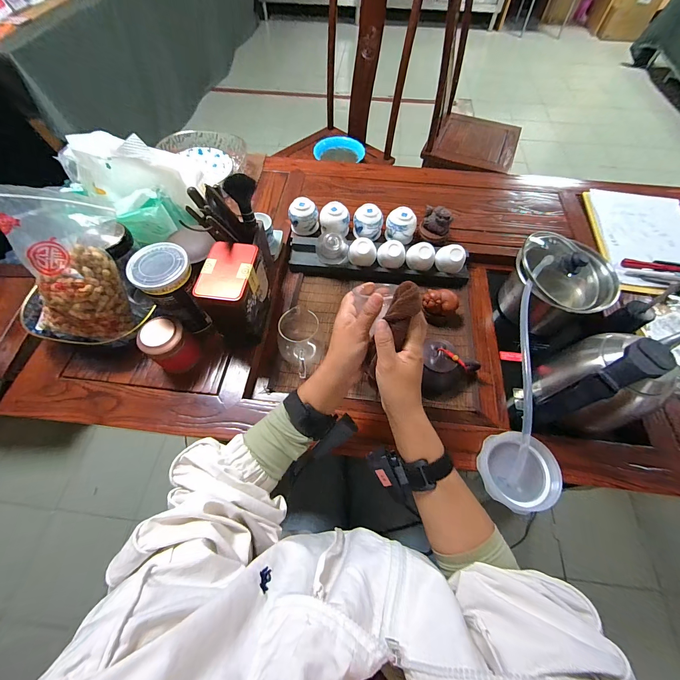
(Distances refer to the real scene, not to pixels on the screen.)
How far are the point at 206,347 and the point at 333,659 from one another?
1.577 feet

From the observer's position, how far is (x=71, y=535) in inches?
42.32

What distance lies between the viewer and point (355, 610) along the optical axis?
0.240 meters

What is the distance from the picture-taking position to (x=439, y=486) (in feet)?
1.167

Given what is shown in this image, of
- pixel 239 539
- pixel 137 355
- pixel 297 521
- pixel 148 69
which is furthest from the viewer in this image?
pixel 148 69

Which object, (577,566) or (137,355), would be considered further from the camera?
(577,566)

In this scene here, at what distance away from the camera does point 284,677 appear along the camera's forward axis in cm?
16.5

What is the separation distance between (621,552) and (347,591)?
1458mm

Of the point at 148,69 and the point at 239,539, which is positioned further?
the point at 148,69

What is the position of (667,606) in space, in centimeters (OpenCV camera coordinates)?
(109.8, 89.6, 100.6)

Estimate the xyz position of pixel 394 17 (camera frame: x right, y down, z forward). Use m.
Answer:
(0.199, -1.169, 1.085)

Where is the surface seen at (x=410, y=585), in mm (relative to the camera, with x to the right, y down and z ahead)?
(66, 229, 280)

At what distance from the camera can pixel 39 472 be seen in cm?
125.0

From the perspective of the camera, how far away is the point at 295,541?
32.9 centimetres

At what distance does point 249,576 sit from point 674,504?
173.3 centimetres

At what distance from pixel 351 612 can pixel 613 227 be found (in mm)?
937

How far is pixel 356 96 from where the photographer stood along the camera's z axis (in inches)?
52.59

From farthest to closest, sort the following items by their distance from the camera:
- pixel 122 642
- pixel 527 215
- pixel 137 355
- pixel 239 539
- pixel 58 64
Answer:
1. pixel 58 64
2. pixel 527 215
3. pixel 137 355
4. pixel 239 539
5. pixel 122 642

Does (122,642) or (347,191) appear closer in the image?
(122,642)

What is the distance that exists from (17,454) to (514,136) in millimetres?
2724

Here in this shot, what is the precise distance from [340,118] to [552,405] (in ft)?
5.250

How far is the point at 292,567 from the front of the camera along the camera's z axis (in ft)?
0.945

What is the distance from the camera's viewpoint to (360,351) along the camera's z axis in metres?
0.377
